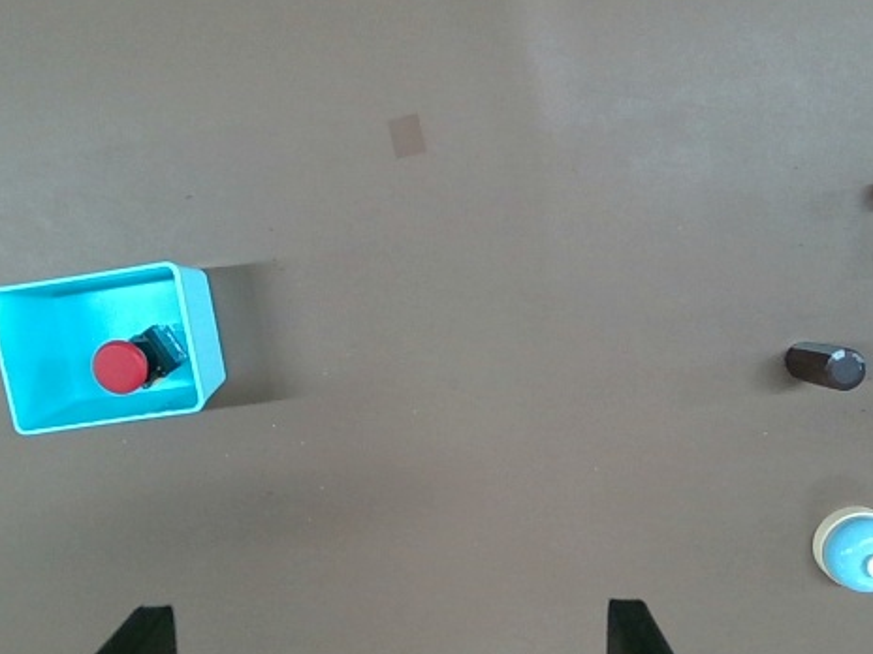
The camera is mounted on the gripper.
[INFO] the red button width estimate: 40 mm
[INFO] the blue bin depth estimate: 539 mm
[INFO] range to the red button: 508 mm
[INFO] direct distance the blue bin @ (x=202, y=344)–the red button @ (x=123, y=367): 57 mm
